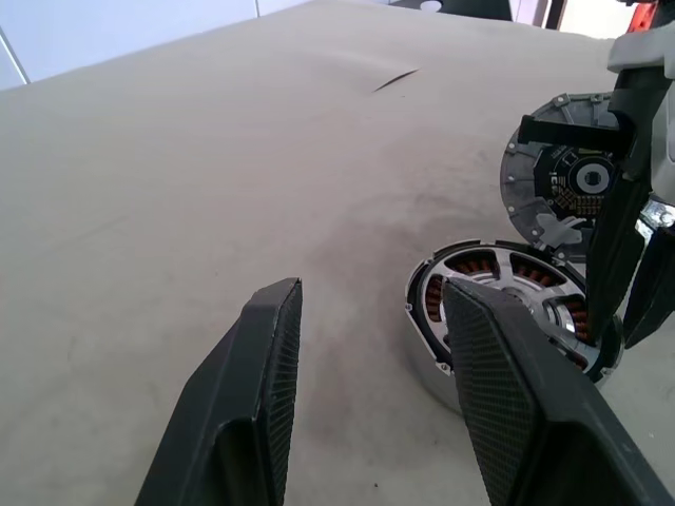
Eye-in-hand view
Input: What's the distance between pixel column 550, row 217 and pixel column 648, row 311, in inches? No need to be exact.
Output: Roughly 2 inches in a straight line.
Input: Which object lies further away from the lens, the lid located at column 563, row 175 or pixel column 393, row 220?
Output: pixel column 393, row 220
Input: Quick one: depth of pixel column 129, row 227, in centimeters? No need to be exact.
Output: 27 centimeters, roughly.
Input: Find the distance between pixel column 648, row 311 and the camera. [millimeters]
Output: The depth is 159 millimeters.
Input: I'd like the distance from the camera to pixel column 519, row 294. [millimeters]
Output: Depth: 186 millimeters.
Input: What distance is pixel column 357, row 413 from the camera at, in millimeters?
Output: It's roughly 169 millimeters from the lens.
